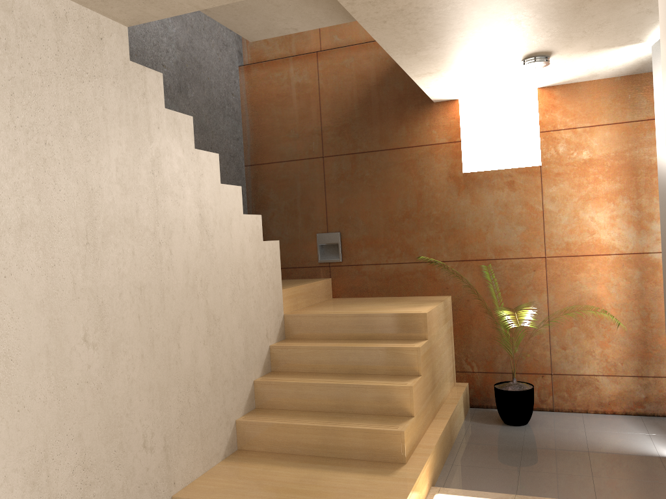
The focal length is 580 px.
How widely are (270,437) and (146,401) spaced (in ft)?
3.07

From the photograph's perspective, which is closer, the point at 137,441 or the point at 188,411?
the point at 137,441

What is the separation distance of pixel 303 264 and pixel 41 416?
10.4 ft

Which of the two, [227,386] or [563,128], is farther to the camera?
[563,128]

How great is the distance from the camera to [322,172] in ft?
16.8

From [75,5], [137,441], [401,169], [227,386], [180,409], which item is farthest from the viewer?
[401,169]

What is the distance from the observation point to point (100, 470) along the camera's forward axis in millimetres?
2466

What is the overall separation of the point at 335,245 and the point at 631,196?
2388 mm

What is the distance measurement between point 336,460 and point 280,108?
3.21 metres

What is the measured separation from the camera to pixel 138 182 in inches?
110

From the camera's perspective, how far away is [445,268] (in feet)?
14.3

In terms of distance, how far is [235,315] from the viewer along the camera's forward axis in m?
3.57

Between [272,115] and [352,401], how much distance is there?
9.40 feet

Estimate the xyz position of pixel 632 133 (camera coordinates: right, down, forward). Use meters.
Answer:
(2.20, -0.85, 4.24)

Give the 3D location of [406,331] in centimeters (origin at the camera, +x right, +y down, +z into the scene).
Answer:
(49, 55, 388)

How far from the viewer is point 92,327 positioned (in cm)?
246

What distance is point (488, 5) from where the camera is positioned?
2766 millimetres

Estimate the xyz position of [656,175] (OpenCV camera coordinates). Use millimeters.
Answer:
(2355, -537, 4199)

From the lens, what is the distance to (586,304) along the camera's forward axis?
4.39m

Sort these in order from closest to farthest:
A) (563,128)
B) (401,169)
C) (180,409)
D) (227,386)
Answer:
1. (180,409)
2. (227,386)
3. (563,128)
4. (401,169)

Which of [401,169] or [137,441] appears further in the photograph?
[401,169]

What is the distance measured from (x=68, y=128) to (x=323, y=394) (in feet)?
6.90

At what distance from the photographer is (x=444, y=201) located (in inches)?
187
